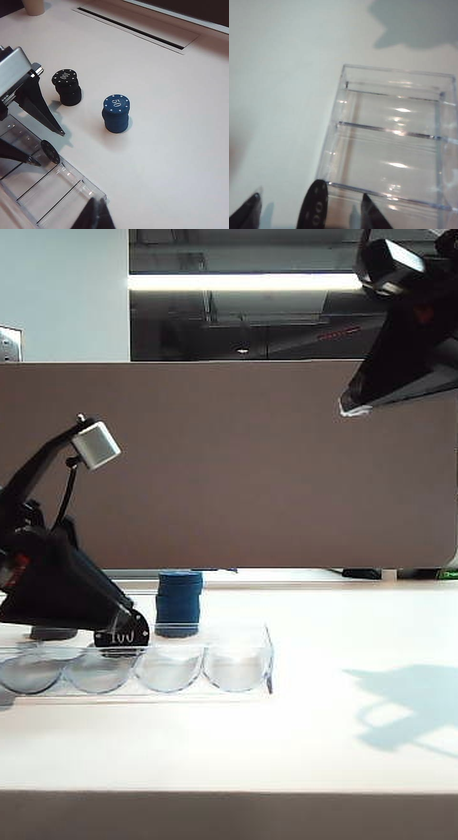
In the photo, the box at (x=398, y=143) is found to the right of the gripper.
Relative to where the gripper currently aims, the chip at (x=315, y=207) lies 0.2 centimetres right and 1.0 centimetres down.
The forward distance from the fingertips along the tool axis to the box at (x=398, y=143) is 5.7 centimetres.
